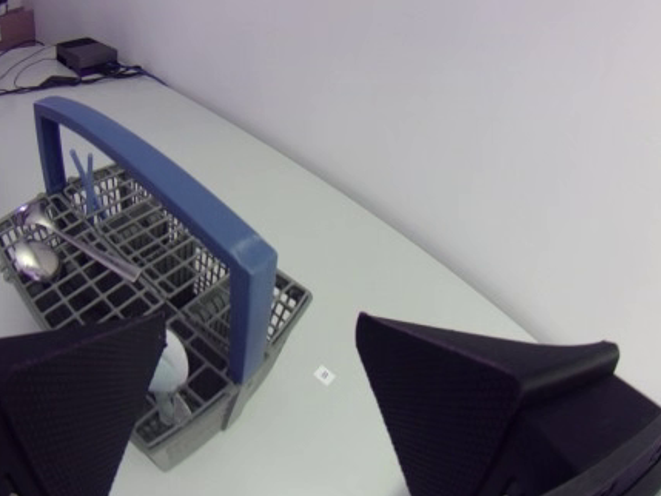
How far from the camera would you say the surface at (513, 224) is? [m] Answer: 0.433
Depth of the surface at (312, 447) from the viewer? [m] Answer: 0.269
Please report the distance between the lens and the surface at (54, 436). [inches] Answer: 1.6
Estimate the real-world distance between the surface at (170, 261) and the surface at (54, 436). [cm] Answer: 19.7
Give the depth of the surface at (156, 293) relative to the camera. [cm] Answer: 19.3
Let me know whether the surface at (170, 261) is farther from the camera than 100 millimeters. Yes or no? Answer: yes
